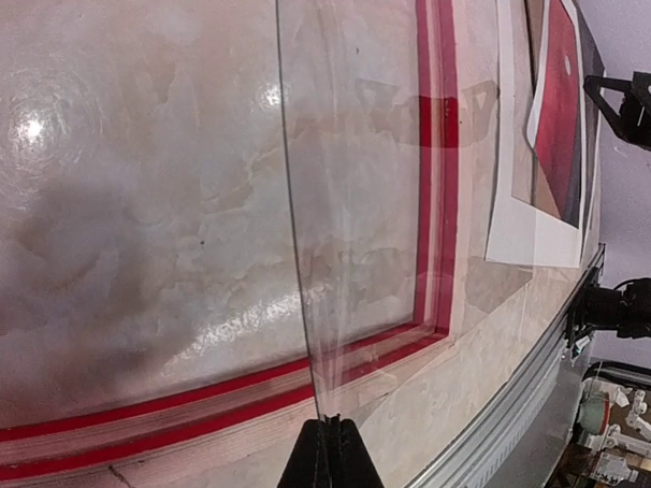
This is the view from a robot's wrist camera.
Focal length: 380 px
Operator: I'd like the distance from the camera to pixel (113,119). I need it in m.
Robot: 0.094 meters.
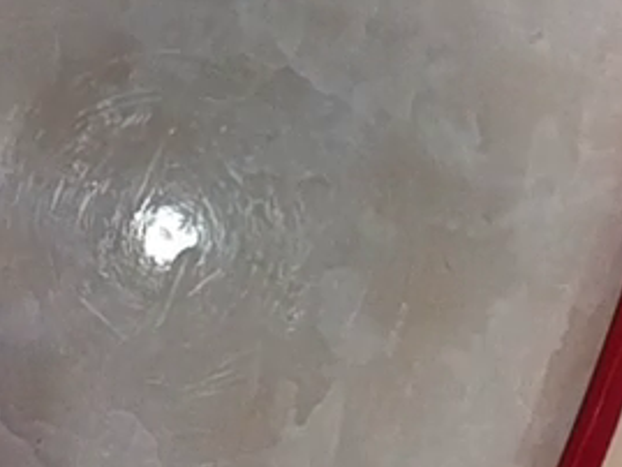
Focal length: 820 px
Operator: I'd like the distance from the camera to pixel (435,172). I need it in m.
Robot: 0.223 meters.
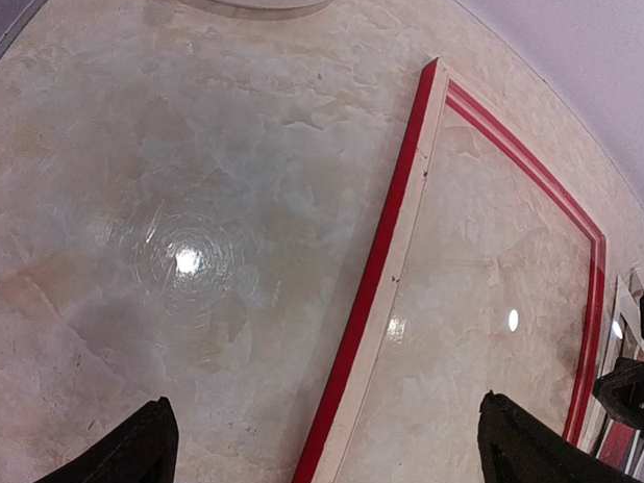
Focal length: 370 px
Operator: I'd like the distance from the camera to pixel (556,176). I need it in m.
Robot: 0.337 meters.
